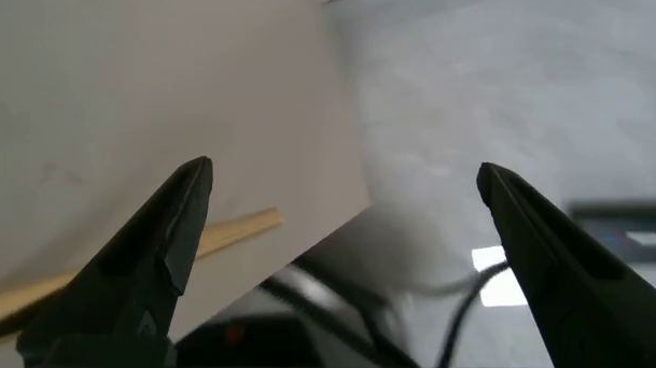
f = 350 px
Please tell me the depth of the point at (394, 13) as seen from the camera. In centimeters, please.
around 69.9 cm

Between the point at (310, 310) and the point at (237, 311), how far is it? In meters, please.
around 0.132 m

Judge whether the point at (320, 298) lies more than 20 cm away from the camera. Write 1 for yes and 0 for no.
1

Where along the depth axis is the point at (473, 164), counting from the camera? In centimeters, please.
around 68.9 cm

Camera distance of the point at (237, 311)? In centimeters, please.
around 59.7 cm

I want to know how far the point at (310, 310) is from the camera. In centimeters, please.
around 56.0 cm

